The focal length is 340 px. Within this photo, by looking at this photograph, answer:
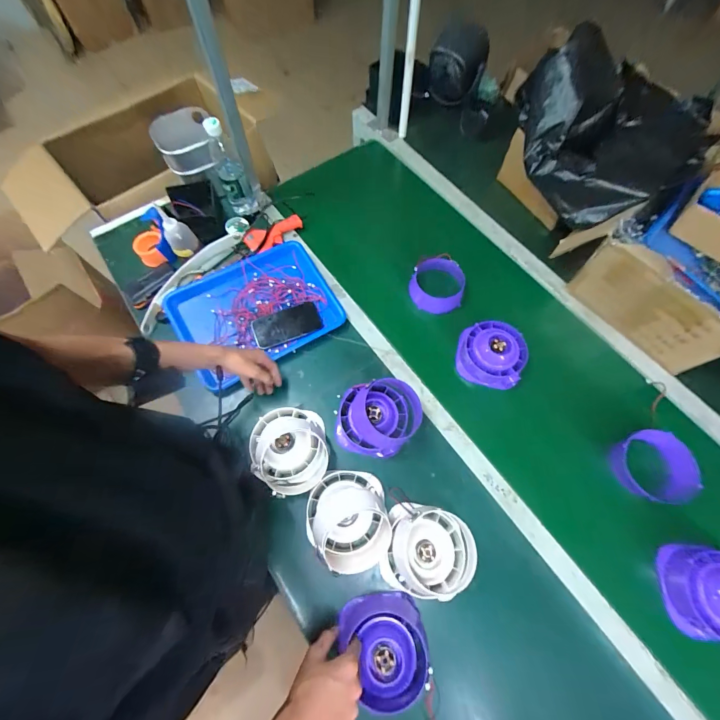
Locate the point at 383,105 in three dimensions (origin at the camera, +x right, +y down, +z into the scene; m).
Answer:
(0.069, -0.739, 0.983)

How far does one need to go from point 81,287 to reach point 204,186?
0.796 meters

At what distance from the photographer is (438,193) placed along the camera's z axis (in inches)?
35.74

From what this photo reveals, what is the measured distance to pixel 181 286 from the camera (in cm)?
73.5

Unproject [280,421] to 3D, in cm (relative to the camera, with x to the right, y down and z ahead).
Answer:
(-15.0, 11.5, 63.7)

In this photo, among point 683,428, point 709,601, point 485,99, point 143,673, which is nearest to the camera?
point 143,673

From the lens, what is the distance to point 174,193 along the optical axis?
834 mm

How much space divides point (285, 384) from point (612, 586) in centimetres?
102.8

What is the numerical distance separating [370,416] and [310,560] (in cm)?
28.4

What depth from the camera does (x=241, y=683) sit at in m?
1.040

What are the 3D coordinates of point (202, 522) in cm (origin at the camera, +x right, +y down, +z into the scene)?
(-15.1, 15.6, 32.4)

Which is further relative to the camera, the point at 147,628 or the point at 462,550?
the point at 462,550

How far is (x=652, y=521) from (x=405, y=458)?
60.1cm

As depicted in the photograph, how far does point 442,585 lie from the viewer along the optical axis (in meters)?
0.540

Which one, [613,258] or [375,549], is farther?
[613,258]

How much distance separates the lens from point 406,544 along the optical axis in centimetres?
55.2

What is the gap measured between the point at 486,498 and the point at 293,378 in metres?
0.442

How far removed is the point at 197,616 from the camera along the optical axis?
0.918ft

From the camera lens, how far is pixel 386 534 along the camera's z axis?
0.561 metres

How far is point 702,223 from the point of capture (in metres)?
0.660

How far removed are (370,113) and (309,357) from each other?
0.783 meters

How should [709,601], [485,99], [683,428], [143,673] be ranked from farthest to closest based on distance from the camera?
[485,99] > [683,428] > [709,601] > [143,673]

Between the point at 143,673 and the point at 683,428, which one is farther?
the point at 683,428
